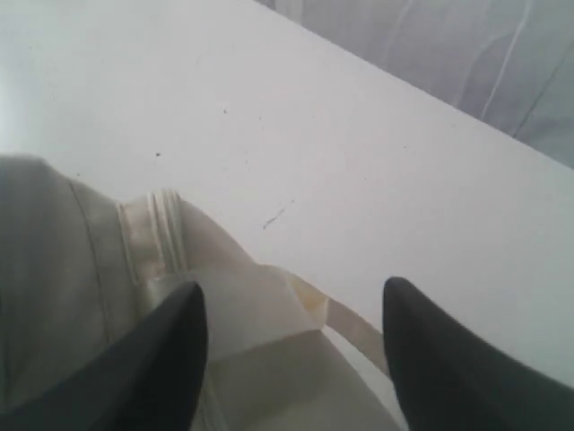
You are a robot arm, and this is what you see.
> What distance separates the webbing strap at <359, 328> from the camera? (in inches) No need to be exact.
13 inches
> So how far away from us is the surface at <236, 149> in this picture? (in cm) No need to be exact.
45 centimetres
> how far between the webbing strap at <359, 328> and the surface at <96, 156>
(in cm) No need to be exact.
30 centimetres
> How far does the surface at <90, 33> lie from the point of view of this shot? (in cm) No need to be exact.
57 centimetres
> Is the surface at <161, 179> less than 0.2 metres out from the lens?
No
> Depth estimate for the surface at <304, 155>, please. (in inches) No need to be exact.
18 inches
